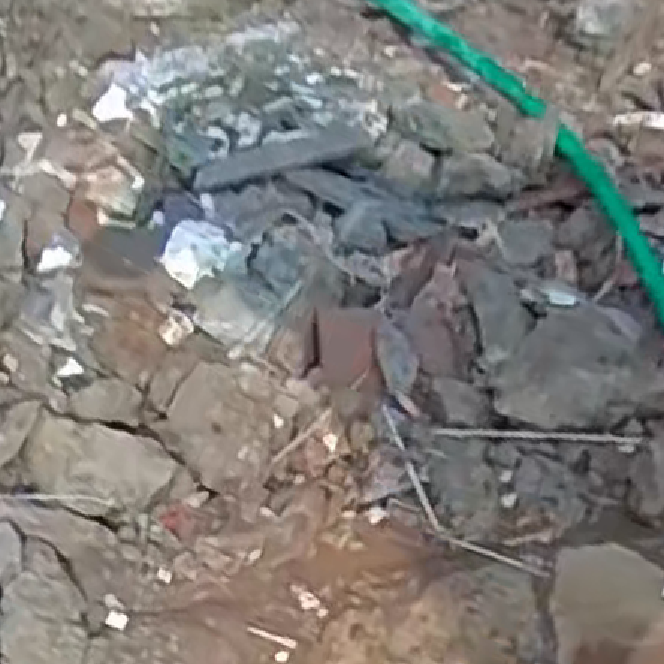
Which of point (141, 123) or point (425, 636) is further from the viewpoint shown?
point (141, 123)

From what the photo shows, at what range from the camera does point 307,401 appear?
0.845 meters

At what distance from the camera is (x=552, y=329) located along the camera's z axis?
0.874 meters

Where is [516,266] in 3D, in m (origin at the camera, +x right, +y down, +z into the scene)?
(0.144, -0.049, 0.950)

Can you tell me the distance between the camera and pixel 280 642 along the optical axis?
2.387ft

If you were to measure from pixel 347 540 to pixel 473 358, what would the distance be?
191 millimetres

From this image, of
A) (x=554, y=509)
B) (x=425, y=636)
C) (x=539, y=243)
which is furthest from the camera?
(x=539, y=243)

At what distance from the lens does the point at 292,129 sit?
99.6 cm

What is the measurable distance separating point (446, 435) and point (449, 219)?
0.213 m

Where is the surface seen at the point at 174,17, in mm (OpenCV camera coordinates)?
(-148, -287, 1093)

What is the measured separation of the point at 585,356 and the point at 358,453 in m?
0.174

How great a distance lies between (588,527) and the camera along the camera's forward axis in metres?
0.801

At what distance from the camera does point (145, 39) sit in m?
1.086

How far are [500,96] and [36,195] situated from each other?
0.398 meters

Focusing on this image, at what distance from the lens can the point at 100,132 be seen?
39.29 inches

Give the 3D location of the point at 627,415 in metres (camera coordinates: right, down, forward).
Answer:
(0.210, 0.062, 0.852)

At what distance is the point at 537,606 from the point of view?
0.759 m

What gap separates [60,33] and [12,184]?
0.178 metres

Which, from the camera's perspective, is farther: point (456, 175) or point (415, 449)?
point (456, 175)

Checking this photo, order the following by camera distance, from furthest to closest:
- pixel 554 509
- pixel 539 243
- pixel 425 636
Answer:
pixel 539 243
pixel 554 509
pixel 425 636

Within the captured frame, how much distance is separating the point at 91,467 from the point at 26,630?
12.4 cm

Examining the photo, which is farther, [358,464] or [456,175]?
[456,175]

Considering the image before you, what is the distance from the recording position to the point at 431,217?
0.985 m
